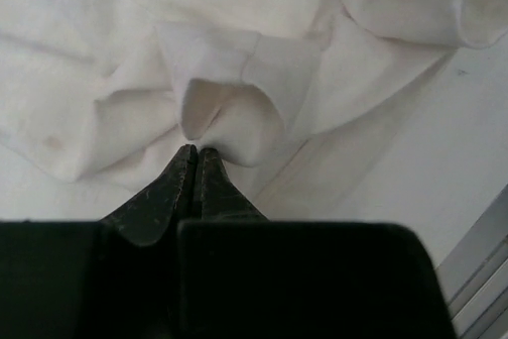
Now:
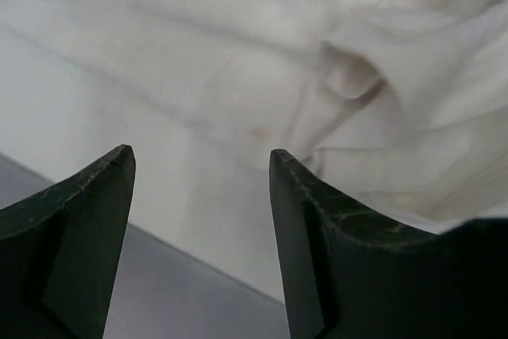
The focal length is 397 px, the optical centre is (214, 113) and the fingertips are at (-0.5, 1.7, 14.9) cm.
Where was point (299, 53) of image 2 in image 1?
[82, 61]
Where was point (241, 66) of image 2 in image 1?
[24, 71]
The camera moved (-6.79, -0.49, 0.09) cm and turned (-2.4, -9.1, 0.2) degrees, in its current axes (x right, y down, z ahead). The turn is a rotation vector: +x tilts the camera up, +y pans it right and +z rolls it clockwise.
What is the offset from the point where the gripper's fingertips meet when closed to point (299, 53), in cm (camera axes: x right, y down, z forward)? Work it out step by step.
Match in image 1: (82, 61)
Lens distortion: small
Without the rotation = (82, 61) rotated by (2.4, 9.1, -0.2) degrees = (148, 47)
Parallax in x = 148 - 299 = -151 px
Pixels from centre = 148 - 214 = -66 px
Depth = (focal length × move right - pixels from centre × move ahead) / parallax = (397 × (-6.79) - (-66) × 0.09) / (-151) = (-2695.63 - (-5.94)) / (-151) = -2689.69 / (-151) = 17.8 cm
Right of the camera = (x - centre x) × depth / focal length = (299 - 214) × 17.8 / 397 = 3.8 cm
Down from the camera = (y - centre y) × depth / focal length = (53 - 113) × 17.8 / 397 = -2.7 cm
From the fingertips = (right, down, depth) - fingertips = (3.8, -2.7, 17.8) - (-0.5, 1.7, 14.9) = (4.3, -4.4, 2.9) cm
Would closing now pinch that exact spot? no
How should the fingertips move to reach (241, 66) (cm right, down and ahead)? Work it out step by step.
Match in image 1: (24, 71)
Lens distortion: small
Without the rotation = (24, 71) rotated by (2.4, 9.1, -0.2) degrees = (96, 58)
Parallax in x = 96 - 241 = -145 px
Pixels from centre = 96 - 214 = -118 px
Depth = (focal length × move right - pixels from centre × move ahead) / parallax = (397 × (-6.79) - (-118) × 0.09) / (-145) = (-2695.63 - (-10.62)) / (-145) = -2685.01 / (-145) = 18.5 cm
Right of the camera = (x - centre x) × depth / focal length = (241 - 214) × 18.5 / 397 = 1.3 cm
Down from the camera = (y - centre y) × depth / focal length = (66 - 113) × 18.5 / 397 = -2.2 cm
From the fingertips = (right, down, depth) - fingertips = (1.3, -2.2, 18.5) - (-0.5, 1.7, 14.9) = (1.8, -3.9, 3.6) cm
Would closing now pinch that exact spot? no
